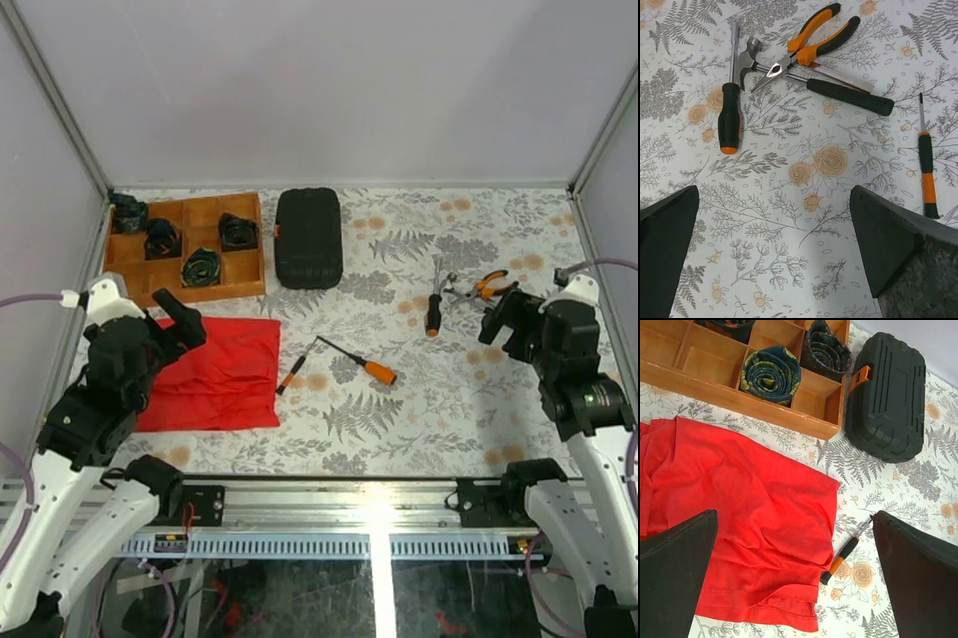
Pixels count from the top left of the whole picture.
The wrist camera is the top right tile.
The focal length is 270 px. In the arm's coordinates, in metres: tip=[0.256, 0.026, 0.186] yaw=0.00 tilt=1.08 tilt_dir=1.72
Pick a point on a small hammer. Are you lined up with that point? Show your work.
Small hammer: at (840, 93)
Where the gripper would land if lowered straight down: (818, 200)
Gap right in the picture ≈ 0.034 m
Gap up in the picture ≈ 0.127 m
Picture right, in the arm's axes = (cos(yaw), sin(yaw)) = (cos(0.00), sin(0.00)) = (1.000, 0.000)
Picture up, in the arm's axes = (-sin(yaw), cos(yaw)) = (0.000, 1.000)
Move = gap right × picture right + gap up × picture up = 0.034 × (1.000, 0.000) + 0.127 × (0.000, 1.000) = (0.034, 0.127) m
Goal = tip + move = (0.256, 0.026) + (0.034, 0.127) = (0.290, 0.153) m
Length of the move = √(0.034² + 0.127²) = 0.131 m
Lined up (within 0.02 m)? 0.131 ≥ 0.02, so no
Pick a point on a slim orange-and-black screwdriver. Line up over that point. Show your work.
Slim orange-and-black screwdriver: at (925, 175)
Where the gripper would land if lowered straight down: (818, 200)
Gap right in the picture ≈ 0.119 m
Gap up in the picture ≈ 0.024 m
Picture right, in the arm's axes = (cos(yaw), sin(yaw)) = (cos(0.00), sin(0.00)) = (1.000, 0.000)
Picture up, in the arm's axes = (-sin(yaw), cos(yaw)) = (0.000, 1.000)
Move = gap right × picture right + gap up × picture up = 0.119 × (1.000, 0.000) + 0.024 × (0.000, 1.000) = (0.119, 0.024) m
Goal = tip + move = (0.256, 0.026) + (0.119, 0.024) = (0.375, 0.050) m
Length of the move = √(0.119² + 0.024²) = 0.121 m
Already lined up (within 0.02 m)? 0.121 ≥ 0.02, so no
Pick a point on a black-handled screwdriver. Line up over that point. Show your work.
Black-handled screwdriver: at (730, 116)
Where the gripper would land if lowered straight down: (818, 200)
Gap right in the picture ≈ -0.104 m
Gap up in the picture ≈ 0.106 m
Picture right, in the arm's axes = (cos(yaw), sin(yaw)) = (cos(0.00), sin(0.00)) = (1.000, 0.000)
Picture up, in the arm's axes = (-sin(yaw), cos(yaw)) = (0.000, 1.000)
Move = gap right × picture right + gap up × picture up = -0.104 × (1.000, 0.000) + 0.106 × (0.000, 1.000) = (-0.104, 0.106) m
Goal = tip + move = (0.256, 0.026) + (-0.104, 0.106) = (0.152, 0.132) m
Length of the move = √((-0.104)² + 0.106²) = 0.148 m
Already lined up (within 0.02 m)? 0.148 ≥ 0.02, so no
